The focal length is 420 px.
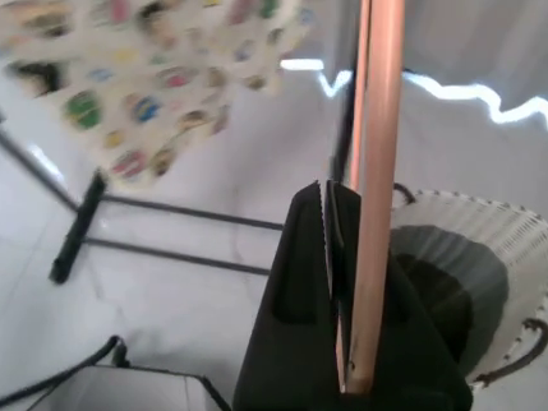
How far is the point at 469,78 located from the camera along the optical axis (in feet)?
4.53

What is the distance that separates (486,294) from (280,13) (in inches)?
29.12

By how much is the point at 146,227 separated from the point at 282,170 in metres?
0.45

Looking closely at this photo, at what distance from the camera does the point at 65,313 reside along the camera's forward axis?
112.9cm

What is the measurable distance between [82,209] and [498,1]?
4.323 feet

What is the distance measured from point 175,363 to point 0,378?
0.44 meters

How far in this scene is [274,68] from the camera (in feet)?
2.16

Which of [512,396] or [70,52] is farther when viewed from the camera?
[512,396]

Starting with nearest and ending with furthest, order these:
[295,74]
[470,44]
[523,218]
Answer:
1. [523,218]
2. [470,44]
3. [295,74]

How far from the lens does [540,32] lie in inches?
45.34

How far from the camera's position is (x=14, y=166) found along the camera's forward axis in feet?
4.37

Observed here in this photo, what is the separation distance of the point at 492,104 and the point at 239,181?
91.0 centimetres

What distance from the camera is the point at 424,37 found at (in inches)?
50.97

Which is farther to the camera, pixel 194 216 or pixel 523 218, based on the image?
pixel 194 216

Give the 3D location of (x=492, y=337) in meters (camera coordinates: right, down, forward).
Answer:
(0.429, 0.260, 0.789)

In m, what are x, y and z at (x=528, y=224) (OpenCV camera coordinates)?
(0.492, 0.036, 0.777)

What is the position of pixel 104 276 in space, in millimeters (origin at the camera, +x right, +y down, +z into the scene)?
(-474, 199, 1171)

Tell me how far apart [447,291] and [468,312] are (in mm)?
70

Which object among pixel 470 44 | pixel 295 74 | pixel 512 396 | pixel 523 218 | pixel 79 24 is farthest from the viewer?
pixel 295 74

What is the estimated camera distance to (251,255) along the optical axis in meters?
1.19

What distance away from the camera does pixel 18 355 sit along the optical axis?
42.84 inches

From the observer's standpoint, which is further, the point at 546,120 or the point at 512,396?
the point at 546,120

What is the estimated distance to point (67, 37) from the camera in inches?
17.66
